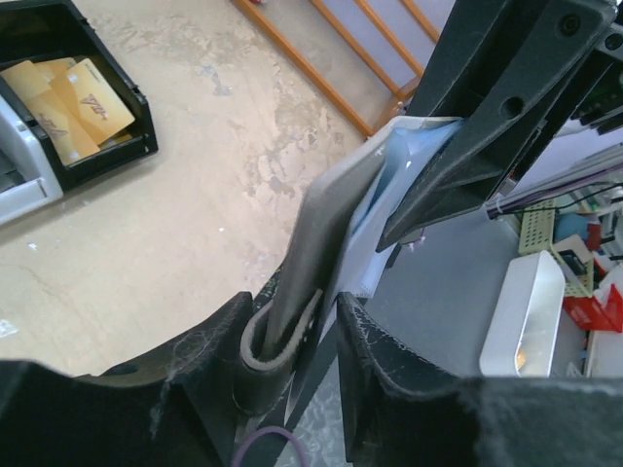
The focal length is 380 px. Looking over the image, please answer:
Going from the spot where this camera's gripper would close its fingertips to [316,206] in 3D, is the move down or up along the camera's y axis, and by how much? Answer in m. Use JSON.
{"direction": "up", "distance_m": 0.033}

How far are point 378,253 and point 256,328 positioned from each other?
0.074m

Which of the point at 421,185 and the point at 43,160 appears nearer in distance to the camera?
the point at 421,185

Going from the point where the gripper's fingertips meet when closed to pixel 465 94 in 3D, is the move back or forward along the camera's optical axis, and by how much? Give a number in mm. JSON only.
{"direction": "forward", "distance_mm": 31}

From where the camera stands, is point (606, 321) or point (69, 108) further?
point (606, 321)

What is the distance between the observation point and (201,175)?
0.529 meters

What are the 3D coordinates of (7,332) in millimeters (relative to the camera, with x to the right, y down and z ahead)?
(-300, 93, 364)

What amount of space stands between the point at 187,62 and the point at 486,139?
538 millimetres

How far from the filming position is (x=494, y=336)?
75.4 centimetres

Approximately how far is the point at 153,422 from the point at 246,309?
75mm

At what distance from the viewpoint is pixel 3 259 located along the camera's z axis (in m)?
0.378

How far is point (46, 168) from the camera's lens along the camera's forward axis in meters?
0.373

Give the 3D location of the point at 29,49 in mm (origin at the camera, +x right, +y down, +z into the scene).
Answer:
(-328, -215, 429)

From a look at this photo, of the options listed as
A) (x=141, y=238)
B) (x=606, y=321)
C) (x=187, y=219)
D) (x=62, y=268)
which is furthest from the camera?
(x=606, y=321)

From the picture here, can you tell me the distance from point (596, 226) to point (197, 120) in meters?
1.071

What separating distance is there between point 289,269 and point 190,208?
42.7 centimetres

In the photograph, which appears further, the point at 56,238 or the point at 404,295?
the point at 404,295

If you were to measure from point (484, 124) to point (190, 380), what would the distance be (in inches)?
5.82

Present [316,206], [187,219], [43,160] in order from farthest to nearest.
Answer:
[187,219], [43,160], [316,206]

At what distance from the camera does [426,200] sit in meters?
0.170

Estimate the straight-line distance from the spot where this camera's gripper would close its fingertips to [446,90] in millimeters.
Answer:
111

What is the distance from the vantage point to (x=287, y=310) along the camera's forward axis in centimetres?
11.9

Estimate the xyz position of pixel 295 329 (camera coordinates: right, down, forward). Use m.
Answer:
(-0.007, 0.031, 0.127)

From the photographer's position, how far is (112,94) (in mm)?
435

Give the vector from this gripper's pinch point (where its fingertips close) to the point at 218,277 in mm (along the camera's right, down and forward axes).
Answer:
(-121, 29, 353)

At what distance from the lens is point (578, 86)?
0.168 m

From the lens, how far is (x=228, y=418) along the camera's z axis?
10.3 cm
